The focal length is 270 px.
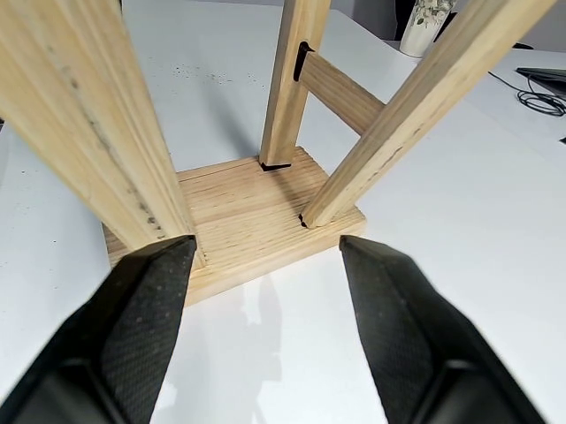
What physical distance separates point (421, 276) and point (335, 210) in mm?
157

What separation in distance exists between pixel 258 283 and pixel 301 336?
5.4 centimetres

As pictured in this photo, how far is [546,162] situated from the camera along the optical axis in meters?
0.404

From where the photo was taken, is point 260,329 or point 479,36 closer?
point 479,36

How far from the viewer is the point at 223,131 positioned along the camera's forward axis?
35.6 cm

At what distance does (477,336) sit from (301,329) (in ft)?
0.539

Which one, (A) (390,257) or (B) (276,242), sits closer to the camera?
(A) (390,257)

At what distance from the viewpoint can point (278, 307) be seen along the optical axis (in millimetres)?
217

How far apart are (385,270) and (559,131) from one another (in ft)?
2.180

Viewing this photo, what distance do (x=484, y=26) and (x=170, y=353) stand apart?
157 mm

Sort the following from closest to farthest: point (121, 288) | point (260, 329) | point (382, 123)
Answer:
point (121, 288) < point (382, 123) < point (260, 329)

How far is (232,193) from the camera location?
0.834 ft

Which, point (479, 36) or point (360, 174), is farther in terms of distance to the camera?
point (360, 174)

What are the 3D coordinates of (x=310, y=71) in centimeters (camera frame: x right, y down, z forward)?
(2.4, -11.6, 20.0)

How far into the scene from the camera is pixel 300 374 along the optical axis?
18.9cm

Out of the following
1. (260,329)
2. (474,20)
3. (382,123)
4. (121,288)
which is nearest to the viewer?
(121,288)

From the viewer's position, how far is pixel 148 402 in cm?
6.8

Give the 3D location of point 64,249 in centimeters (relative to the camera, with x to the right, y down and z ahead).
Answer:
(-18.0, 1.9, 22.5)

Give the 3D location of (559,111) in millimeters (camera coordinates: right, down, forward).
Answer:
(577, -237, 539)

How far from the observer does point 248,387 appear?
0.597 feet

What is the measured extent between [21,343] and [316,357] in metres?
0.201

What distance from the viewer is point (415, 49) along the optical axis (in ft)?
2.116

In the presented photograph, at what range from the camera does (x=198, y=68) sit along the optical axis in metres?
0.452
